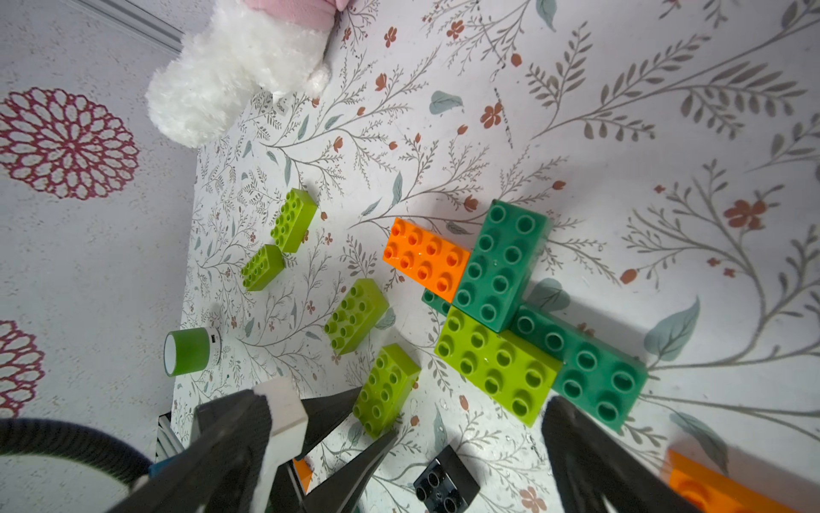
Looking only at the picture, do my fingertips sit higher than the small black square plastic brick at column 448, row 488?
Yes.
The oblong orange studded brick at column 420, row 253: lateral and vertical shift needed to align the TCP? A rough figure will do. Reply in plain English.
To line the gripper up with the oblong orange studded brick at column 420, row 253, it should move 7mm to the right and 0mm up.
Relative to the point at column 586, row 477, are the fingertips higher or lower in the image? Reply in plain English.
The fingertips are higher in the image.
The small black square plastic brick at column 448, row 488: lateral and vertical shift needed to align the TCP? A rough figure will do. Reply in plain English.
To line the gripper up with the small black square plastic brick at column 448, row 488, it should move 27mm to the right and 130mm down.
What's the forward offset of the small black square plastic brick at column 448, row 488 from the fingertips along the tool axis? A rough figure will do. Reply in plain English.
The fingertips would draw even with the small black square plastic brick at column 448, row 488 after a forward move of 43mm.
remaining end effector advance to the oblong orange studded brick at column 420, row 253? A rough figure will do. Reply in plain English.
The forward distance from the fingertips along the gripper's axis to the oblong orange studded brick at column 420, row 253 is 109mm.
